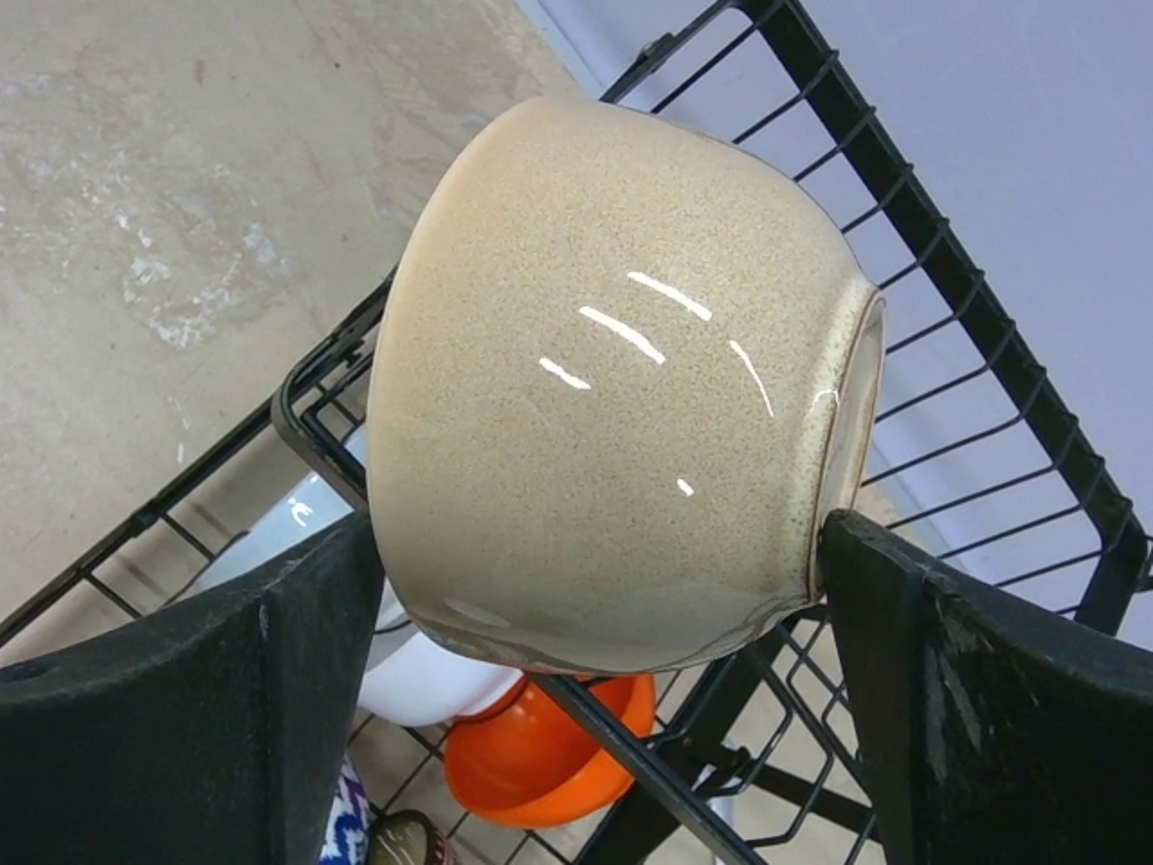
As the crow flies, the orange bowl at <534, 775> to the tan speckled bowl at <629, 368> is 284 millimeters.
